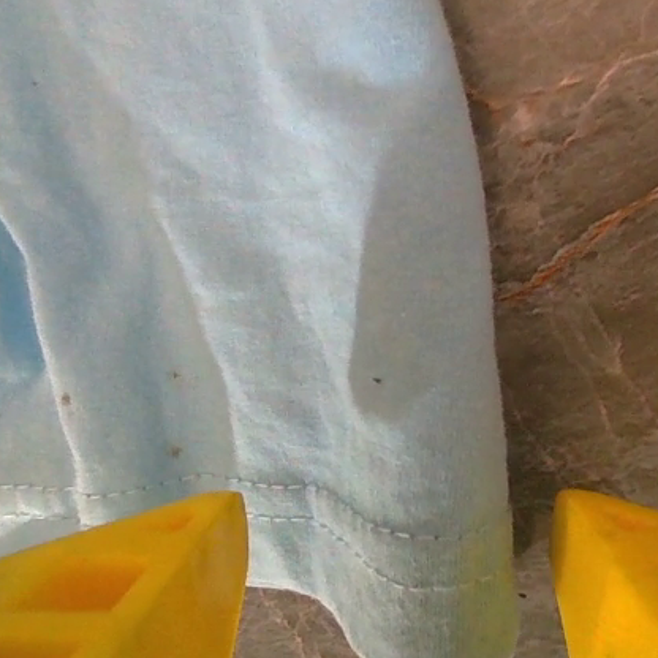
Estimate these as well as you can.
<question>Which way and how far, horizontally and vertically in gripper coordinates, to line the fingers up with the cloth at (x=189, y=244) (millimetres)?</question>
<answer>The alignment correction needed for the cloth at (x=189, y=244) in the gripper's own frame is 38 mm to the left and 30 mm up.</answer>
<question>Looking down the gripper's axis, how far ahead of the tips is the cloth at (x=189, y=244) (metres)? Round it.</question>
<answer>About 0.04 m along the axis.</answer>
